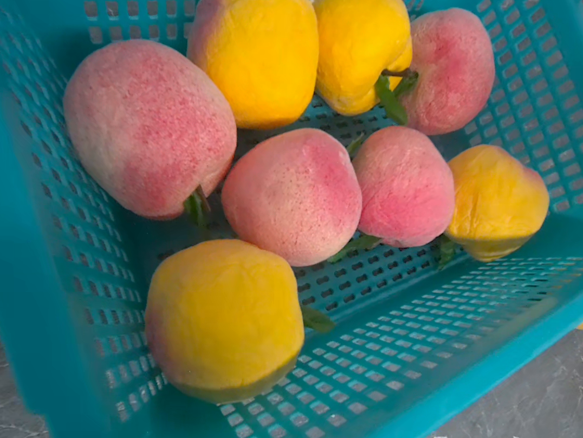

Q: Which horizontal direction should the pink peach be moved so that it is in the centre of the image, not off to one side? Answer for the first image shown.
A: right
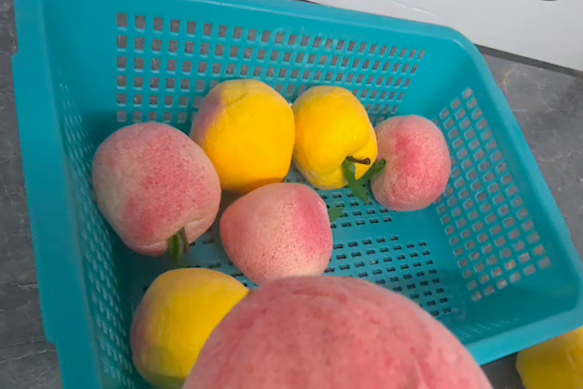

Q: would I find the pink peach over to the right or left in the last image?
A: left
